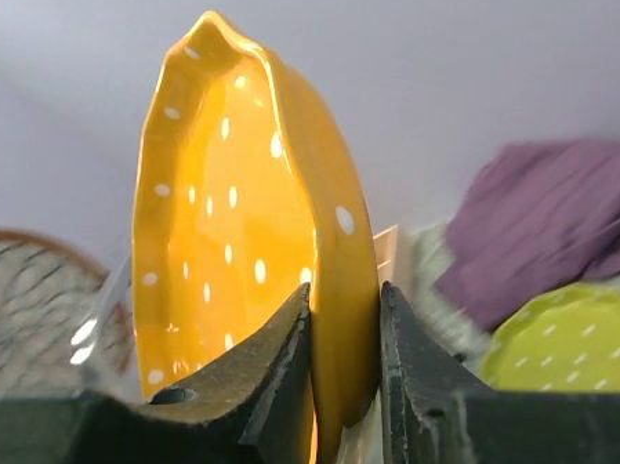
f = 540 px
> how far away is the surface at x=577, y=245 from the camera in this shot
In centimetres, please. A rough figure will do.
58 cm
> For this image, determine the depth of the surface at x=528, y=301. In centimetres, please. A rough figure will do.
61 cm
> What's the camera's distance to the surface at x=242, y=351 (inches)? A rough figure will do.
4 in
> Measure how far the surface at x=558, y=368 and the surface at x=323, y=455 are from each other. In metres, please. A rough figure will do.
0.48 m
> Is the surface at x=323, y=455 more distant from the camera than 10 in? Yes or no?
no
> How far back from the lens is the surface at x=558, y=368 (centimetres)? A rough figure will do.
53 cm
